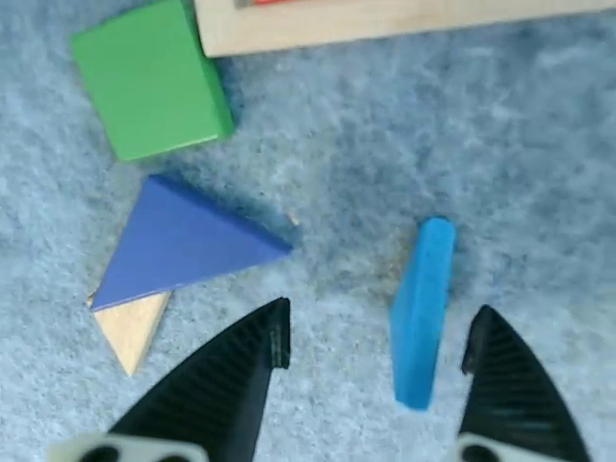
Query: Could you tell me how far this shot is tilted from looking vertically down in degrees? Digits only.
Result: 26
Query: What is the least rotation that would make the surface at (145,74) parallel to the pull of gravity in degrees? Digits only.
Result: 88
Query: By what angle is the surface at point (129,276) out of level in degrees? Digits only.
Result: 12
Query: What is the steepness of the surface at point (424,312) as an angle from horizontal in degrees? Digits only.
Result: 43
